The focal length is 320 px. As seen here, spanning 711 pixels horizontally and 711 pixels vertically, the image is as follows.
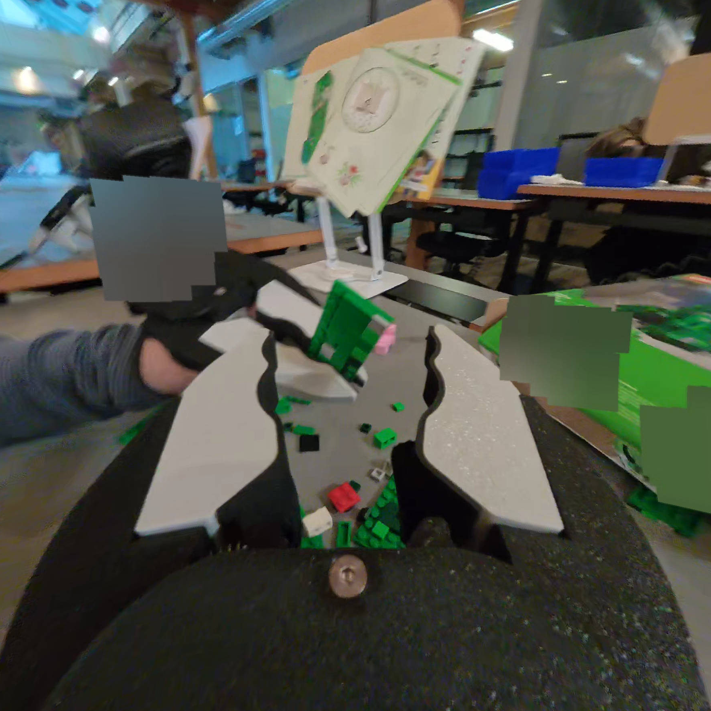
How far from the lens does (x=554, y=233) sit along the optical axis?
5.587 feet

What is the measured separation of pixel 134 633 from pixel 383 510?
0.182 metres

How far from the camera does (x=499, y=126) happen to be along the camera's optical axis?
129.48 inches

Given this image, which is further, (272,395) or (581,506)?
(272,395)

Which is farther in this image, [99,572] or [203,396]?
[203,396]

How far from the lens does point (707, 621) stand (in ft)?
0.536

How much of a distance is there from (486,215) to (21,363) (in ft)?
6.015

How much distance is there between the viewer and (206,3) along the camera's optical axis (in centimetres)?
464.4

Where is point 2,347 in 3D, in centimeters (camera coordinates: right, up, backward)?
(-26.3, 0.6, -24.1)

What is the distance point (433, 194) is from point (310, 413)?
77.12 inches

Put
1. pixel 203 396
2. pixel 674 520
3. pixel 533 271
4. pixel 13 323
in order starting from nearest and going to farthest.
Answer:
pixel 203 396
pixel 674 520
pixel 13 323
pixel 533 271

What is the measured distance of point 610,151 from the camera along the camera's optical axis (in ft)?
4.918

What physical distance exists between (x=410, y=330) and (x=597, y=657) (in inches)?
16.24

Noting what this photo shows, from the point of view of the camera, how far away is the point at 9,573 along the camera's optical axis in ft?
0.588

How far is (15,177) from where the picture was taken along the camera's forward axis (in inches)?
154.11

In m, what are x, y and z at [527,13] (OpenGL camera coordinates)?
(1.528, 3.023, -2.849)

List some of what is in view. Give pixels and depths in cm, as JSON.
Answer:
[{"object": "instruction booklet", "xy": [368, 132], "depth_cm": 44.4}]

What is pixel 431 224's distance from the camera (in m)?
2.654
